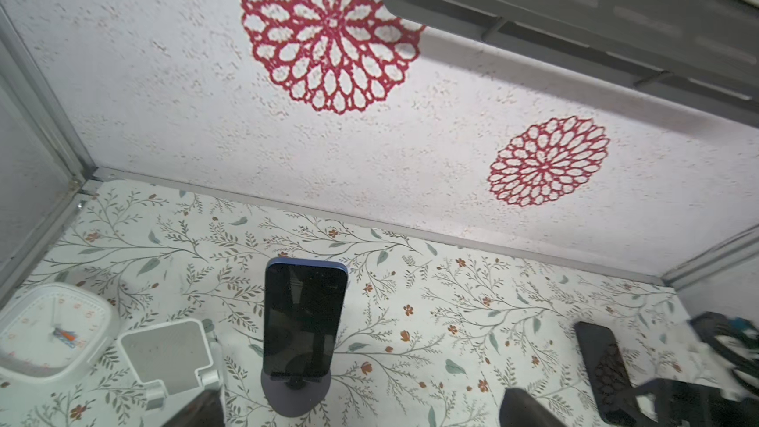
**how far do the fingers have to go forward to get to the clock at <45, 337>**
~16.9 cm.

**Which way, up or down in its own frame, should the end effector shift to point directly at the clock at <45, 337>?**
Down.

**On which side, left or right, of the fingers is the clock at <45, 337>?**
Left.

